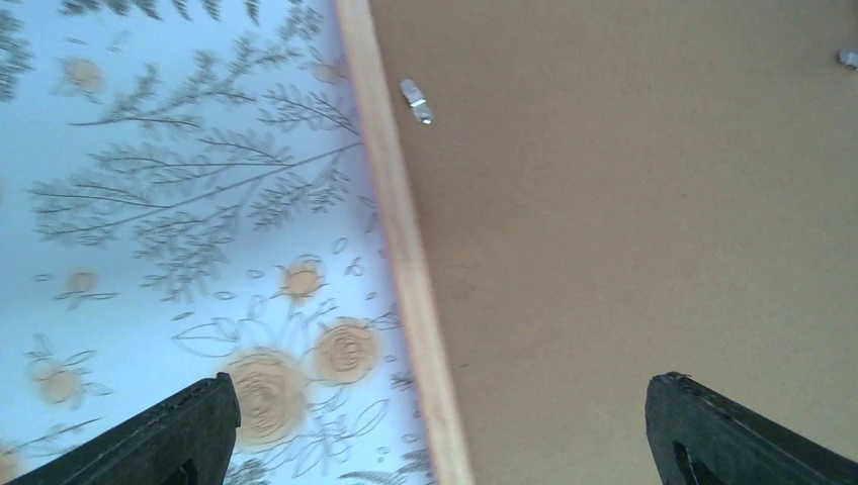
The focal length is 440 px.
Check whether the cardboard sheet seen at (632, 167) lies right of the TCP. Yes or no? yes
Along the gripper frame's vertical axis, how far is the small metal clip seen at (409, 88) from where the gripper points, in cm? It's 4.8 centimeters up.
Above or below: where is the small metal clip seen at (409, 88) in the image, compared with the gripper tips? In the image, the small metal clip seen at (409, 88) is above the gripper tips.
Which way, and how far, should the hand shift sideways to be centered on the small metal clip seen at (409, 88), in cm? About 1.5 centimeters left, I think.
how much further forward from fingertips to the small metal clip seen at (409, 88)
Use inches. Roughly 6.3 inches ahead of the tips.
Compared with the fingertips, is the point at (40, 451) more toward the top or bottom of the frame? The point at (40, 451) is nearer the bottom of the frame than the fingertips.
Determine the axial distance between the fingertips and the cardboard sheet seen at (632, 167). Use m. Something like 0.161 meters.
